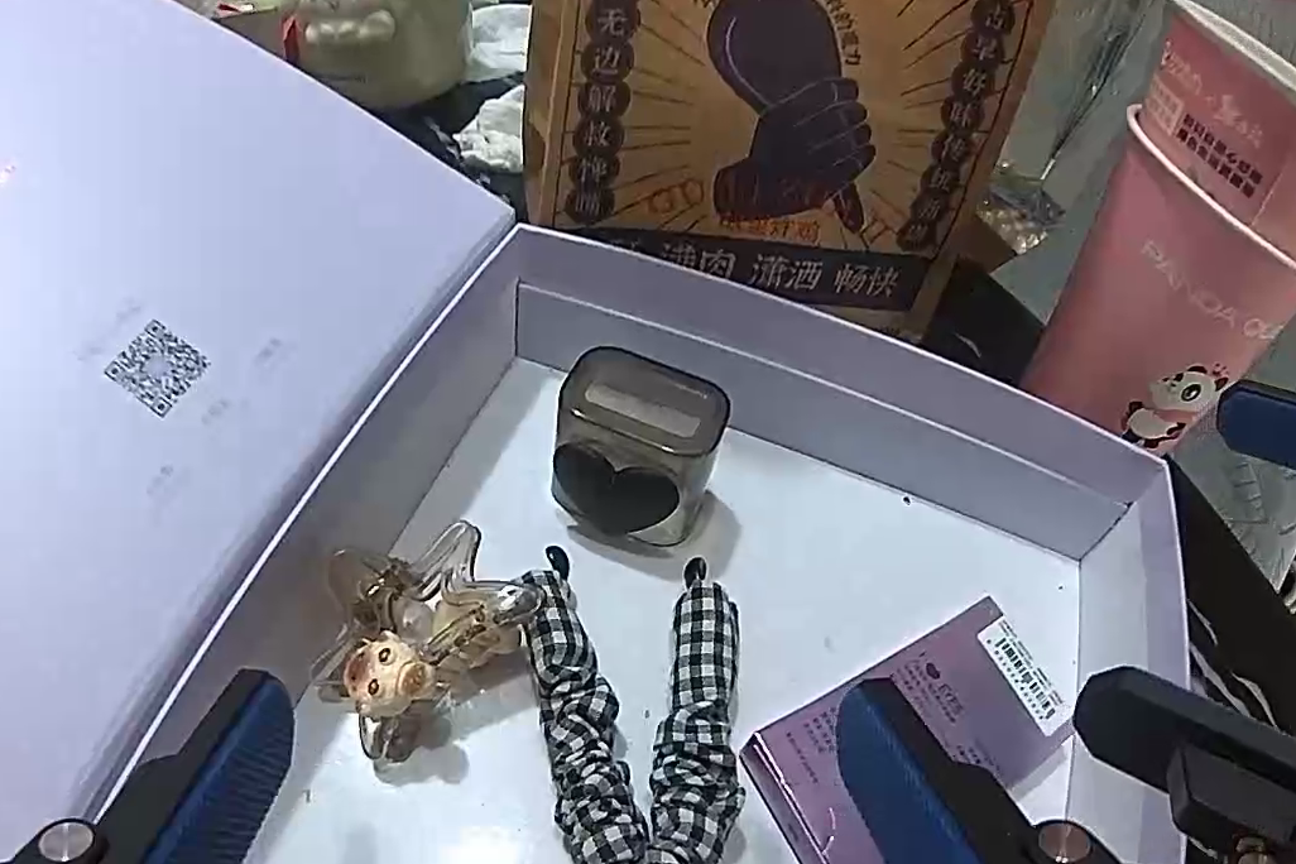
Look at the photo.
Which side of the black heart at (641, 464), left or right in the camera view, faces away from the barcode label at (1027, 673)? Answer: left
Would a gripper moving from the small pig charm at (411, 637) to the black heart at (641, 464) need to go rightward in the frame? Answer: yes
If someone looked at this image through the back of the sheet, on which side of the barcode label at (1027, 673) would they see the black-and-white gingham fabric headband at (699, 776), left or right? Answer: right
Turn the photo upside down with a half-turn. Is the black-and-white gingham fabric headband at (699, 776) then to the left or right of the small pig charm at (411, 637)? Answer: left
